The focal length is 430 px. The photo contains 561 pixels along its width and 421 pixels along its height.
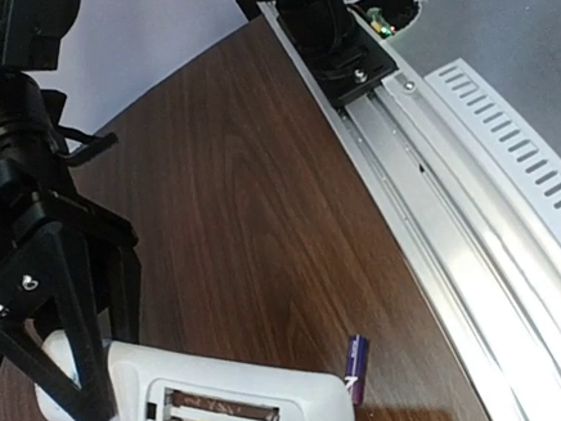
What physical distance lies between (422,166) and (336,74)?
0.14 meters

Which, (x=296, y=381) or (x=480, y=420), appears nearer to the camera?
(x=296, y=381)

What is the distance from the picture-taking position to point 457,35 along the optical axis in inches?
13.87

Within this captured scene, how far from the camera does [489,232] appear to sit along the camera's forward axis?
0.26 m

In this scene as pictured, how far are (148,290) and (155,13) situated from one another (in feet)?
1.27

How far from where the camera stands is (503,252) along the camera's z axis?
0.24m

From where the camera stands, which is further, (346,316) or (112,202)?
(112,202)

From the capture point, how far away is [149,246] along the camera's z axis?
1.326 ft

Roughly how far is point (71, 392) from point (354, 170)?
253mm

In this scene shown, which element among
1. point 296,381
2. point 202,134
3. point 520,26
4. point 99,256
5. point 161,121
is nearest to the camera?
point 296,381

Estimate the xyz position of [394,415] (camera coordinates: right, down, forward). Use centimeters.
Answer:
(6.5, 12.0, 22.8)

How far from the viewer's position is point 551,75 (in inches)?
11.17

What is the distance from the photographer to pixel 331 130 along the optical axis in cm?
36.6

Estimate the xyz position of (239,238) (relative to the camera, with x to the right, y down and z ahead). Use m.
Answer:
(-0.033, 0.023, 0.352)

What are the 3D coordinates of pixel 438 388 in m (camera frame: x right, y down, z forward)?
(0.090, 0.103, 0.224)

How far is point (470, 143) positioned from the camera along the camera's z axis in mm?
292

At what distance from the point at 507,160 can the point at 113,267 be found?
0.839 ft

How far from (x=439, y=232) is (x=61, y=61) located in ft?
1.82

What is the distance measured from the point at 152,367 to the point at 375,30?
1.244 ft

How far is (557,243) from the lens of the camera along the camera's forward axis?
226 millimetres

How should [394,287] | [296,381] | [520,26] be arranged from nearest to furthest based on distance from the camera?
[296,381] → [394,287] → [520,26]

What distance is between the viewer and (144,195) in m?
0.45

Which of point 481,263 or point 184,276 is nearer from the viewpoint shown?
point 481,263
